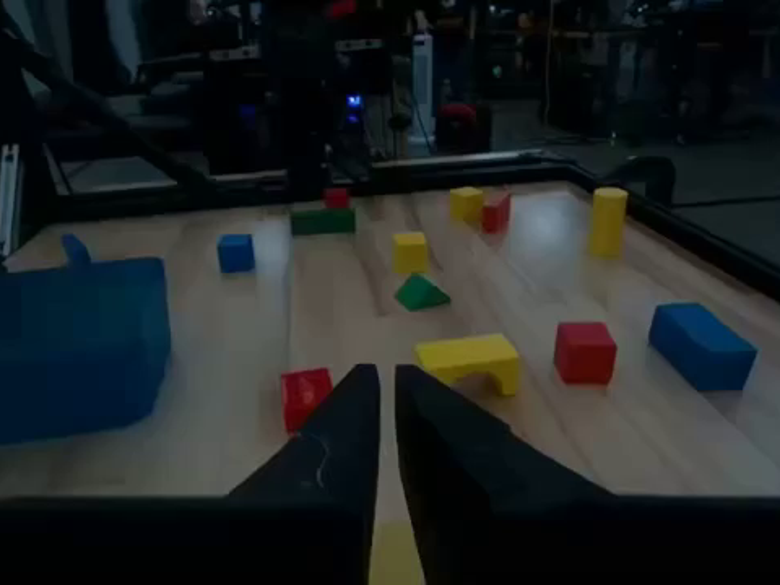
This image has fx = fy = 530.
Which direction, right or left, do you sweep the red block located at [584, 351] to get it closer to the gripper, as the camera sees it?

left

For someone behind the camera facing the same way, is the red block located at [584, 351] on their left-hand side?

no

